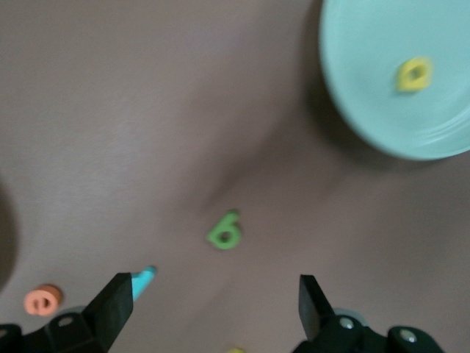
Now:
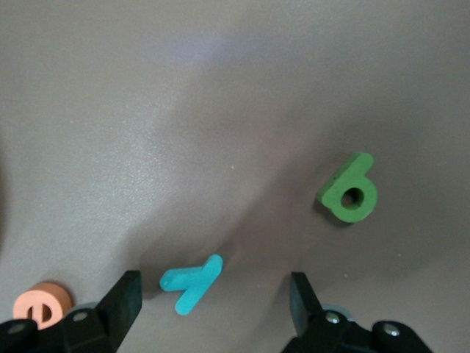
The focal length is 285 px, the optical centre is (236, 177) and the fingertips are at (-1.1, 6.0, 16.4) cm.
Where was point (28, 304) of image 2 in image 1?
[36, 298]
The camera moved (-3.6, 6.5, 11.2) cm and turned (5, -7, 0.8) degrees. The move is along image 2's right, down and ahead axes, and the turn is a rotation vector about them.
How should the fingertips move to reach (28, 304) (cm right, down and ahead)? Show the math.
Same point in image 1: (36, 298)
Lens distortion: small
Corrected for the turn = (36, 298) rotated by (-5, 7, -0.8) degrees = (79, 321)
Disparity in x = 79 - 28 = 51 px
Pixels from centre = 79 - 236 = -157 px
Depth = (focal length × move right - pixels from centre × move ahead) / disparity = (285 × (-3.6) - (-157) × 11.2) / 51 = (-1026 - (-1758.4)) / 51 = 732.4 / 51 = 14.4 cm
Right of the camera ≈ -10.7 cm
Down from the camera ≈ 6.4 cm
Offset = (right, down, depth) - fingertips = (-10.7, 6.4, 14.4) - (-1.1, 6.0, 16.4) = (-9.6, 0.4, -2.0) cm
Between the fingers? no
